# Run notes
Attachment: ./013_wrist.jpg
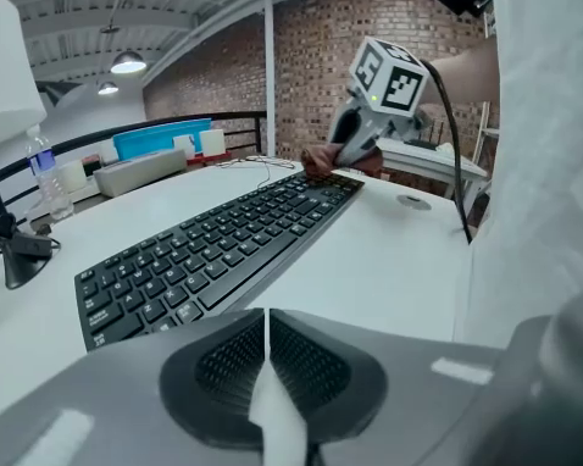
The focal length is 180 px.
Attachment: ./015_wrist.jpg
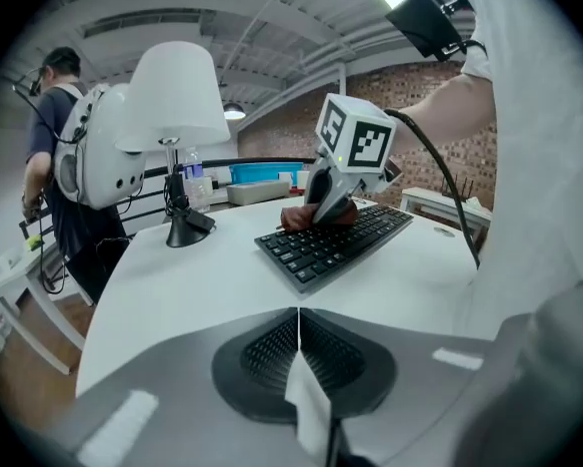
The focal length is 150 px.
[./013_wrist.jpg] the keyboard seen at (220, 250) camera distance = 16.3 centimetres
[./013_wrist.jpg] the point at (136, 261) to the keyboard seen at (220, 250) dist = 8.0 centimetres
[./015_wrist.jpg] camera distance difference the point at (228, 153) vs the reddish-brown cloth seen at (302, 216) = 516.7 centimetres
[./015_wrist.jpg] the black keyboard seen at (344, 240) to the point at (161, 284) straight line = 28.4 centimetres
